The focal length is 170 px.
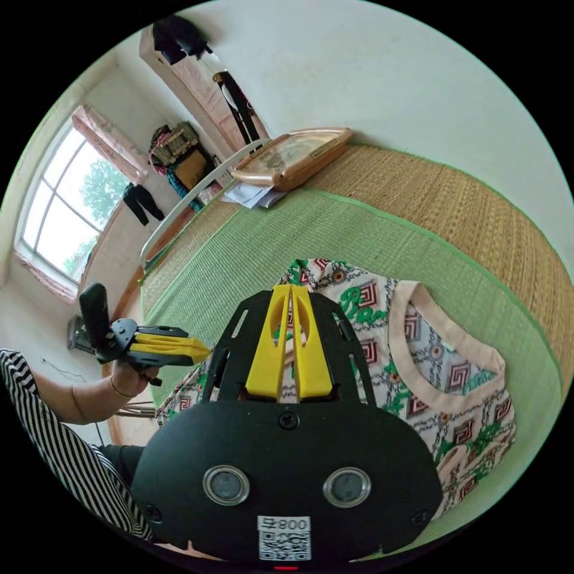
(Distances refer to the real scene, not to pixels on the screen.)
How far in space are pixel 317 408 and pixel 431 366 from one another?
227 millimetres

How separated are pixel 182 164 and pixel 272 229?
2193 mm

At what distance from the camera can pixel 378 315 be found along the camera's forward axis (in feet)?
0.743

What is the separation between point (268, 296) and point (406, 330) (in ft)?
0.697

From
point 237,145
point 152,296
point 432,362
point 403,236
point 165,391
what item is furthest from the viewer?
point 237,145

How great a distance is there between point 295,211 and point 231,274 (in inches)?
8.93

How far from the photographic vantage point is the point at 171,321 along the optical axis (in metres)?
0.440

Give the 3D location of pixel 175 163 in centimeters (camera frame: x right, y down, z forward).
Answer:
(-137.4, -156.4, 139.0)

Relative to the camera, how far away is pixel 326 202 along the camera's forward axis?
37.4 centimetres

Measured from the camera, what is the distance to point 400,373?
0.598ft

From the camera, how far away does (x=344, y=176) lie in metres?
0.389

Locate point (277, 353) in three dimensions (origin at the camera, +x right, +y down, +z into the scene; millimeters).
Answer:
(-5, 27, 73)

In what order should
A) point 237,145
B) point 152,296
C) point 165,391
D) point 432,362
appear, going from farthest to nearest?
point 237,145 → point 152,296 → point 165,391 → point 432,362

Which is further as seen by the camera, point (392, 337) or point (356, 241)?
point (356, 241)

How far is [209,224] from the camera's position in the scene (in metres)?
0.586

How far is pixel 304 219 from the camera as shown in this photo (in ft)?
1.248

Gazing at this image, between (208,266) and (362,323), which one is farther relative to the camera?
(208,266)

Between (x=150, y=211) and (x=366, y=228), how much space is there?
10.652 feet

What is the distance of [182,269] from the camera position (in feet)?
1.748

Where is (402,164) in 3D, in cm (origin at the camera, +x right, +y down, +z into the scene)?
(31.6, -35.5, 32.0)

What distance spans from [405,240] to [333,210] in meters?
0.175

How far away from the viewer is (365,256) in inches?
10.94

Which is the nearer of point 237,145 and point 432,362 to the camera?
point 432,362
